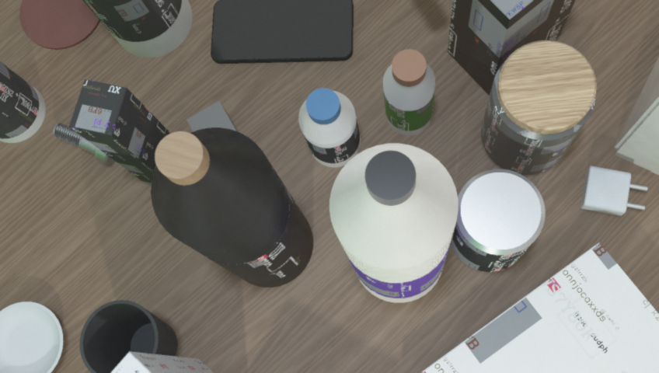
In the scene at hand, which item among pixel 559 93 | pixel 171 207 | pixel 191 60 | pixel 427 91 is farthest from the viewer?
pixel 191 60

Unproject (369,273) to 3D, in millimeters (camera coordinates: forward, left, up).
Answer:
(573, -30, -65)

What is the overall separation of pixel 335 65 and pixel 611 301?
35.7cm

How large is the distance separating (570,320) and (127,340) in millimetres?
417

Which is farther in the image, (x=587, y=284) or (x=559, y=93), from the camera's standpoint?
(x=587, y=284)

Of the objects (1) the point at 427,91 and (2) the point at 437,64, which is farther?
(2) the point at 437,64

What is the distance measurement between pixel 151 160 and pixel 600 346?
43.6cm

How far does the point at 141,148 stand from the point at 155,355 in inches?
7.10

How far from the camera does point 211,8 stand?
2.744 feet

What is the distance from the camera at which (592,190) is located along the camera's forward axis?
72.5cm

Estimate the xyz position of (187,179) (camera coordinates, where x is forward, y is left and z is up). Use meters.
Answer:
(0.465, 0.086, 0.004)

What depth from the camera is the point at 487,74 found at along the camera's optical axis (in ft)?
2.428

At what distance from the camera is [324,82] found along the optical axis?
80.1 cm

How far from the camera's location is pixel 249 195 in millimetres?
516

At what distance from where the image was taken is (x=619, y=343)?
678 mm

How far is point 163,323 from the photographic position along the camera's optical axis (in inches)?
27.99

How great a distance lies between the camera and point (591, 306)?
2.259ft
